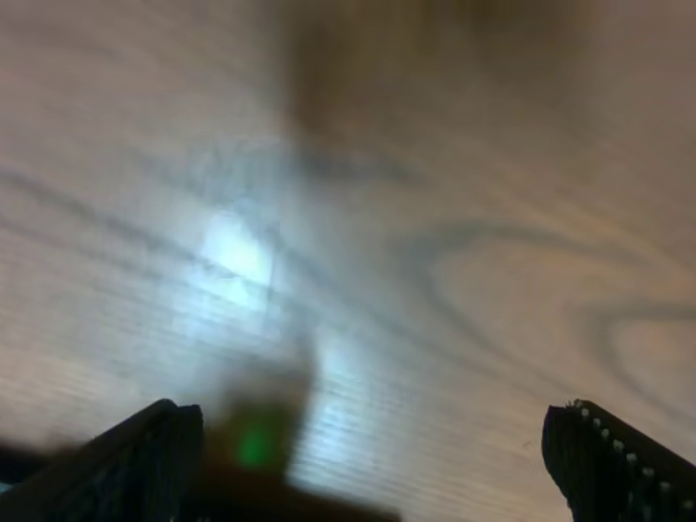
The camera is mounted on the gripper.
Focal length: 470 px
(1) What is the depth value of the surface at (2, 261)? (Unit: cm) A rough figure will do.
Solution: 22cm.
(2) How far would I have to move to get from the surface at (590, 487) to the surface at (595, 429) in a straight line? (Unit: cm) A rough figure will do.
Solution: 1cm.
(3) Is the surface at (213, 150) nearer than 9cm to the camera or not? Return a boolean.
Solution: False
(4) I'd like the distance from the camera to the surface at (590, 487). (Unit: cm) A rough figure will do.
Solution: 8cm.
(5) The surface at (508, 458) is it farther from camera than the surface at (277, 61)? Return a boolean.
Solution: True
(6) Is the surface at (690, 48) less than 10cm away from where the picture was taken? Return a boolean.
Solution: False
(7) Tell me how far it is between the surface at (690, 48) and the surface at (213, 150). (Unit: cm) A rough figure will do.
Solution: 22cm.
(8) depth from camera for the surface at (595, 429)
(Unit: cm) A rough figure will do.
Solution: 8cm.
